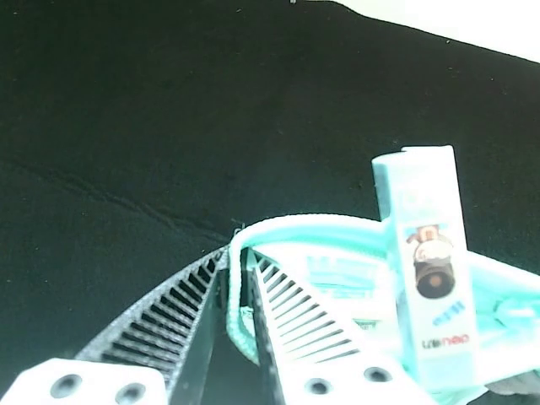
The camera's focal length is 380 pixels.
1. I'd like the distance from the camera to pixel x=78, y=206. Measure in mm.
313
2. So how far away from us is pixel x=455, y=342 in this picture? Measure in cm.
12.3
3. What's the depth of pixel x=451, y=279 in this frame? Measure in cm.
12.2
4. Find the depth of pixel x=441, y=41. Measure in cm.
35.7
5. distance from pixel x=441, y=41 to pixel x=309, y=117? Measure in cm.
14.7
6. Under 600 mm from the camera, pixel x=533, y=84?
Yes.
